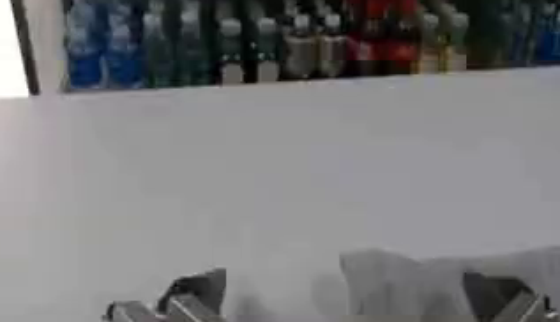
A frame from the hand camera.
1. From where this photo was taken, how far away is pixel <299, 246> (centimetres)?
About 27.0 cm from the camera.
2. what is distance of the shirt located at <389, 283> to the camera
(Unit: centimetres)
Roughly 25.0 cm from the viewpoint.
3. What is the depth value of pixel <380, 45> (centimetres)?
Roughly 122.9 cm from the viewpoint.
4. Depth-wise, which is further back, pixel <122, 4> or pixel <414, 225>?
The more distant is pixel <122, 4>.
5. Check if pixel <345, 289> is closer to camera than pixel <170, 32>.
yes
